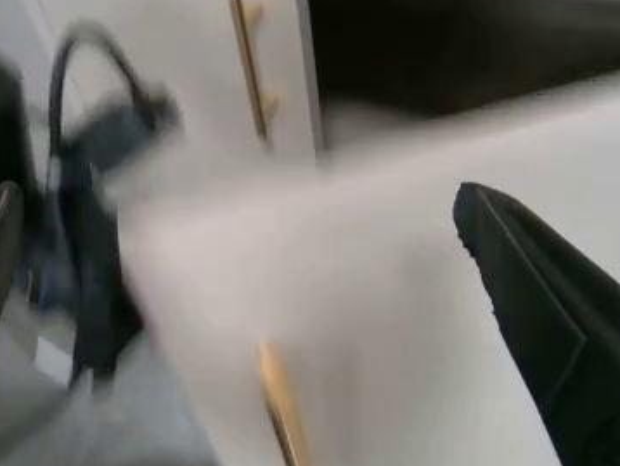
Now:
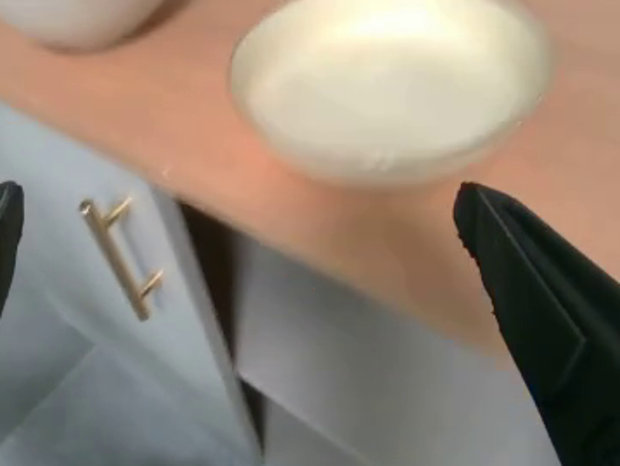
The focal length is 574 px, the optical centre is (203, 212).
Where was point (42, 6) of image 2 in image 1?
out of view
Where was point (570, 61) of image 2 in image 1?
out of view
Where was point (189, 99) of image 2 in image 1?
out of view
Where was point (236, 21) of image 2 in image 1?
out of view
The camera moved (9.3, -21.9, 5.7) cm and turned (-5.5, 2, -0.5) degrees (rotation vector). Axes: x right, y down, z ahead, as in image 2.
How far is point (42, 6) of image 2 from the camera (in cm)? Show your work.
Same point in image 1: out of view, so can't triangulate
Estimated depth ≈ 29.0 cm
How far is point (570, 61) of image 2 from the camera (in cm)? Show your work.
Same point in image 1: out of view, so can't triangulate
Estimated depth ≈ 29.9 cm
